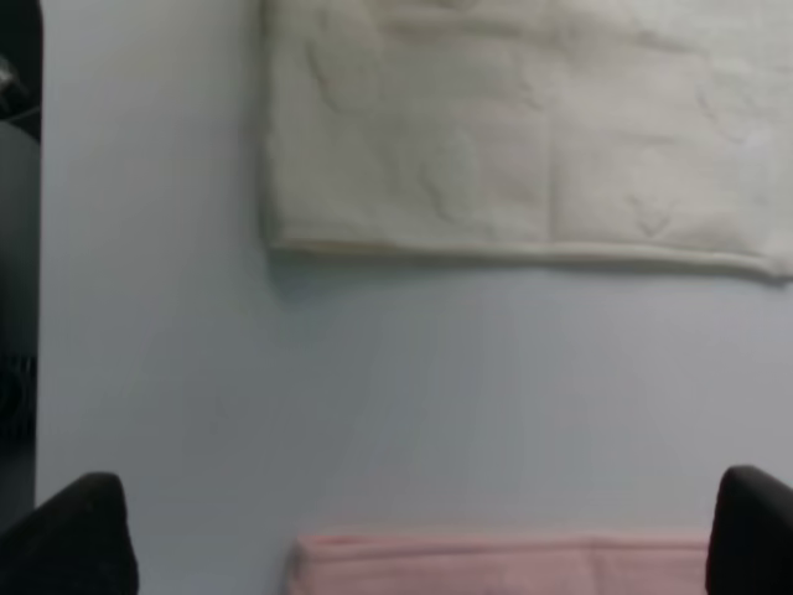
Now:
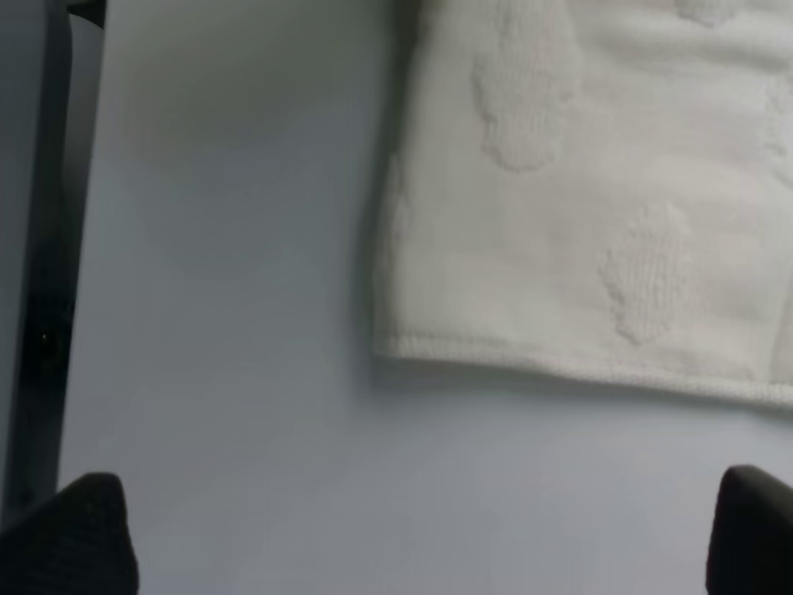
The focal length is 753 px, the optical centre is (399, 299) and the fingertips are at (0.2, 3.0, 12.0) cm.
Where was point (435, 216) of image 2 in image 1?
[296, 146]
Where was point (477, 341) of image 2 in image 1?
[341, 227]
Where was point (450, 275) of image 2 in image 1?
[314, 185]
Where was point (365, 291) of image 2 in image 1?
[258, 212]
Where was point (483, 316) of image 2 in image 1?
[342, 211]
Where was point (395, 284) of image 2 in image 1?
[276, 192]
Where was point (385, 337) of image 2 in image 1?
[275, 230]
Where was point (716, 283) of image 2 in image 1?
[501, 178]
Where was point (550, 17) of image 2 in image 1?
[355, 14]
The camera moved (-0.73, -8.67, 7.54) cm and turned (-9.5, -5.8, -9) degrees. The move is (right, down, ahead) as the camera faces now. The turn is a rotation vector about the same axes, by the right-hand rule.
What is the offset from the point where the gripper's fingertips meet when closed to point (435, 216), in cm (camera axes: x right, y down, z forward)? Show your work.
Same point in image 1: (296, 146)
Lens distortion: small
With the camera's turn undone = (296, 146) rotated by (9.5, 5.8, 9) degrees = (406, 3)
Parallax in y = 3 - 216 = -213 px
Pixels from centre = 3 - 299 = -296 px
Depth = (focal length × move down - pixels from centre × move ahead) / parallax = (753 × (-8.67) - (-296) × 7.54) / (-213) = (-6528.51 - (-2231.84)) / (-213) = -4296.67 / (-213) = 20.2 cm
Right of the camera = (x - centre x) × depth / focal length = (435 - 399) × 20.2 / 753 = 1.0 cm
Down from the camera = (y - centre y) × depth / focal length = (216 - 299) × 20.2 / 753 = -2.2 cm
Offset = (right, down, depth) - fingertips = (1.0, -2.2, 20.2) - (0.2, 3.0, 12.0) = (0.8, -5.2, 8.2) cm
Between the fingers? no
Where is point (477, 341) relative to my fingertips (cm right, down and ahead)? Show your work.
Same point in image 1: (341, 227)
Lens distortion: small
With the camera's turn undone = (341, 227) rotated by (9.5, 5.8, 9) degrees = (439, 96)
Parallax in y = 96 - 341 = -245 px
Pixels from centre = 96 - 299 = -203 px
Depth = (focal length × move down - pixels from centre × move ahead) / parallax = (753 × (-8.67) - (-203) × 7.54) / (-245) = (-6528.51 - (-1530.62)) / (-245) = -4997.89 / (-245) = 20.4 cm
Right of the camera = (x - centre x) × depth / focal length = (477 - 399) × 20.4 / 753 = 2.1 cm
Down from the camera = (y - centre y) × depth / focal length = (341 - 299) × 20.4 / 753 = 1.1 cm
Offset = (right, down, depth) - fingertips = (2.1, 1.1, 20.4) - (0.2, 3.0, 12.0) = (1.9, -1.9, 8.4) cm
Between the fingers? no
